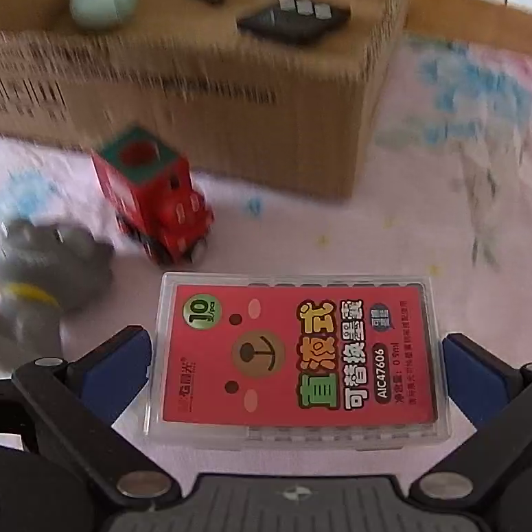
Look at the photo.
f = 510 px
**Question:** Swinging the camera left or right: which one points it more at the grey toy animal?
(A) right (B) left
**Answer:** B

**Question:** Scanning the photo from its left edge to its right, does the centre come after or before the red toy train?
(A) after (B) before
**Answer:** A

**Question:** Starting a slow upward pan at the bottom of the picture, which would a viewer see before the other: the grey toy animal or the red toy train?
(A) the grey toy animal (B) the red toy train
**Answer:** A

**Question:** If a cover slid in from the right edge of the image, would the grey toy animal be hidden before or after the red toy train?
(A) after (B) before
**Answer:** A

